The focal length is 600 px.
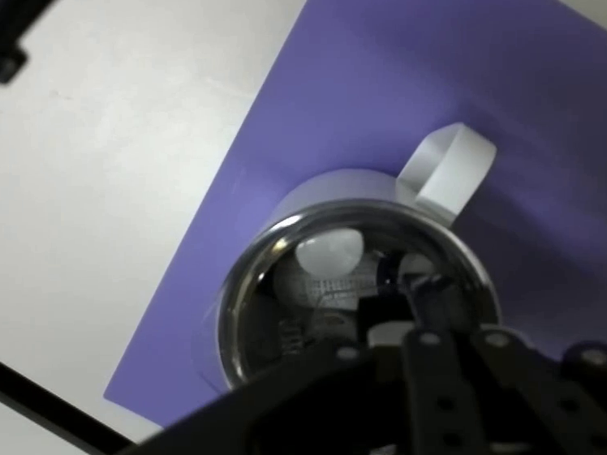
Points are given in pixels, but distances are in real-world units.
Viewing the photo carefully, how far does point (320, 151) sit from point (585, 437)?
0.625 feet

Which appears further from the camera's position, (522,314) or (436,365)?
(522,314)

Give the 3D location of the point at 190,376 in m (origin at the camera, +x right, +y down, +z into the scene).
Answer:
(-0.055, 0.072, 0.287)

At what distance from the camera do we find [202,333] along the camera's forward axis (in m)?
0.283

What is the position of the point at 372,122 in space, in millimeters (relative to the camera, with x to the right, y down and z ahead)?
(30, -46, 259)

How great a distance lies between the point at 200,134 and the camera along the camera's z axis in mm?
267

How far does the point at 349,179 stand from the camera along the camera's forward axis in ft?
0.718

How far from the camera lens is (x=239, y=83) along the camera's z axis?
0.858 feet

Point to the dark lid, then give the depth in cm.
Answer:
(325,302), 18.8 cm

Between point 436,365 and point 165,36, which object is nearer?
point 436,365

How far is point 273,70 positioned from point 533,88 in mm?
111

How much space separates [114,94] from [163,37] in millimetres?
33

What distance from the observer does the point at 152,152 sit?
10.64 inches

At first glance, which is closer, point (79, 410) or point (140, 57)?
point (140, 57)

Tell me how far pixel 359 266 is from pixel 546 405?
9.4 centimetres

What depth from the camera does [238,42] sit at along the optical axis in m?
0.258

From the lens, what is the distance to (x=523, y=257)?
265 mm

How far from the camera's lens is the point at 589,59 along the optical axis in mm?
248
